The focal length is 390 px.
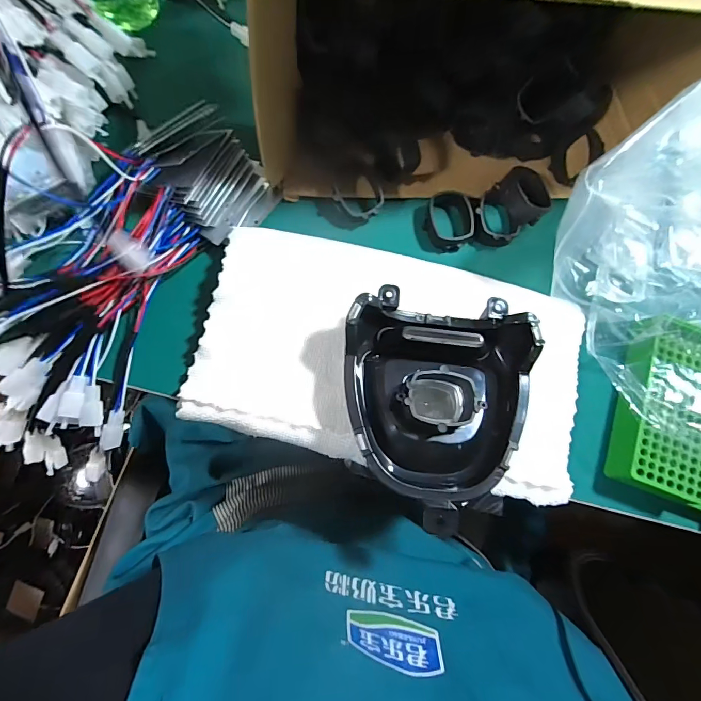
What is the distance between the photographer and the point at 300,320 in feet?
1.01

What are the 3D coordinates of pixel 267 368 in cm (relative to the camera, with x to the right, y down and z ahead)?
(-6.3, 1.3, 29.9)

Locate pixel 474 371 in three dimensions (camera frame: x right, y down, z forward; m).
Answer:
(0.090, 0.016, 0.286)

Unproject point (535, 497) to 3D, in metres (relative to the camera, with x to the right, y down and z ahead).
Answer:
(0.137, 0.109, 0.293)

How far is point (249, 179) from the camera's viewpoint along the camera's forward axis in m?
0.33

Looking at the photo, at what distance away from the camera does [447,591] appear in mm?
282

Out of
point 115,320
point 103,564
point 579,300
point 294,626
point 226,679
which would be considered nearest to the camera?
point 226,679

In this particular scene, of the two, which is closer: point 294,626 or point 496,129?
point 294,626

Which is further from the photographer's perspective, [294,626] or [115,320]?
[115,320]

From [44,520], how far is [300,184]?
3.036ft

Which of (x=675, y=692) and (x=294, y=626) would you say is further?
(x=675, y=692)

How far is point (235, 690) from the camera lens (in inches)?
7.23

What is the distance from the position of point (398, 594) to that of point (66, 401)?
269 millimetres

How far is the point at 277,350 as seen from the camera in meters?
0.30

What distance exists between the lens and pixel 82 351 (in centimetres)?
29.0

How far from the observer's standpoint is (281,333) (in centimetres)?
30.5

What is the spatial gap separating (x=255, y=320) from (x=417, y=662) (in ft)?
0.80

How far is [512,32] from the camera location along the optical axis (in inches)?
11.55

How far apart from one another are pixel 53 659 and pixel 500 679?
0.24m

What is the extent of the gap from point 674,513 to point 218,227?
16.77 inches

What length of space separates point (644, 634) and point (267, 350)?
0.47 m

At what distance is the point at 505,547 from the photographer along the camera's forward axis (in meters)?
0.43

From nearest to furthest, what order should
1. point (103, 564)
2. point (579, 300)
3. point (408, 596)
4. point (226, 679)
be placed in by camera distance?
1. point (226, 679)
2. point (408, 596)
3. point (579, 300)
4. point (103, 564)
